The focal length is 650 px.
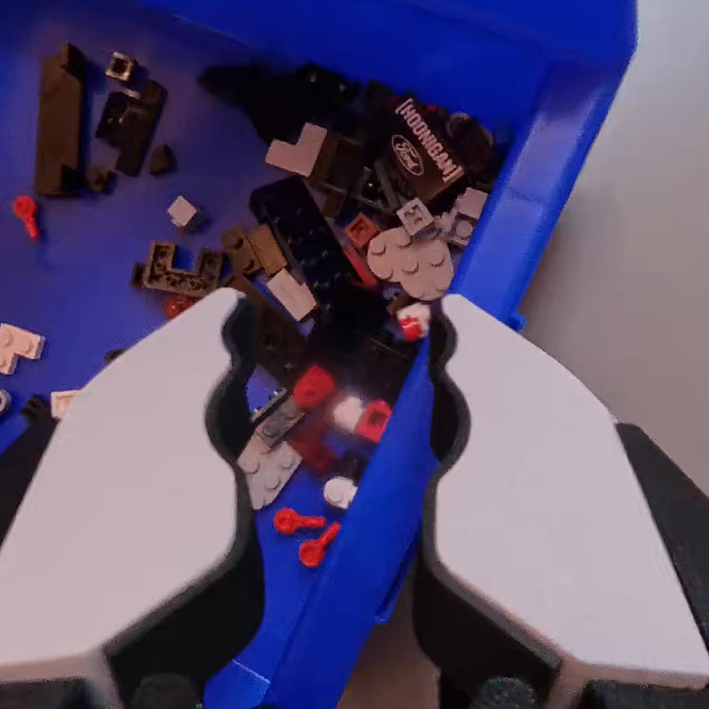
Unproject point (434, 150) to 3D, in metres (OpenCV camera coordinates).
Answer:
(0.023, -0.060, 0.187)

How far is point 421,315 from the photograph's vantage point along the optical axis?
19.0 cm

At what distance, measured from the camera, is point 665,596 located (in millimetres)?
69

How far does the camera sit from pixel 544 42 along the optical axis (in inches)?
5.70

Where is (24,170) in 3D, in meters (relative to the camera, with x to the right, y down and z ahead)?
(-0.117, -0.066, 0.226)

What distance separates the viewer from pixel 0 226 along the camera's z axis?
22.7 cm

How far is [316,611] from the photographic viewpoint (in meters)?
0.15

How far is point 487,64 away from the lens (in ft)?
0.53

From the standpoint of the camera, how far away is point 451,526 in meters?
0.08

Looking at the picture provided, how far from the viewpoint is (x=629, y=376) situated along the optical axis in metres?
0.19

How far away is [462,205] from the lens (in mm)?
188
